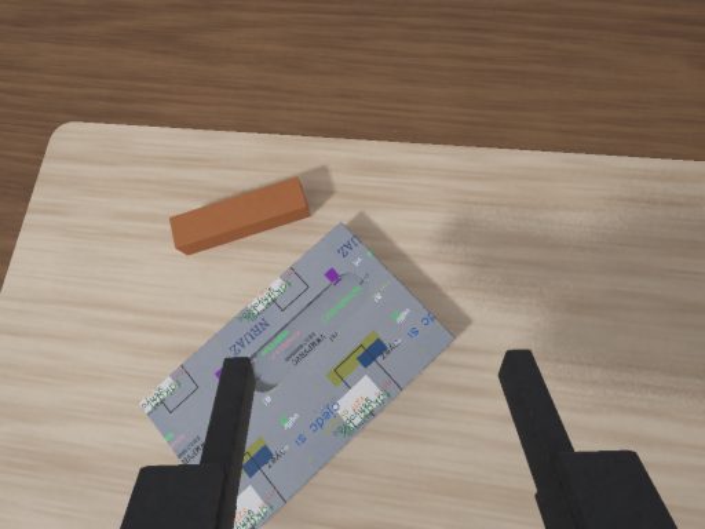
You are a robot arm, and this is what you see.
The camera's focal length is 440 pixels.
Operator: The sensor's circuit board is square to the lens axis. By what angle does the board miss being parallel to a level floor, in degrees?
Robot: 16
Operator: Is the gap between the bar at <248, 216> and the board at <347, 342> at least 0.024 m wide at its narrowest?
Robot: no
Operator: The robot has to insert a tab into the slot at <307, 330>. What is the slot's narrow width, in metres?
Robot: 0.017
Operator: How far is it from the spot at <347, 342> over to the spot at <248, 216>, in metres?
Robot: 0.074
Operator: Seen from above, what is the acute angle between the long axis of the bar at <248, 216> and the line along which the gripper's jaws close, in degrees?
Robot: 15
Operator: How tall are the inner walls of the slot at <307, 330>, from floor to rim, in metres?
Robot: 0.004
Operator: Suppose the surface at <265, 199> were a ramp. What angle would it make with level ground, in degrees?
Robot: 0
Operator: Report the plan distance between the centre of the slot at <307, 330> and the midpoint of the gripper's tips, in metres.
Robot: 0.037
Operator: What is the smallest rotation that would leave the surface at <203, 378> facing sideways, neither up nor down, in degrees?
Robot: 90
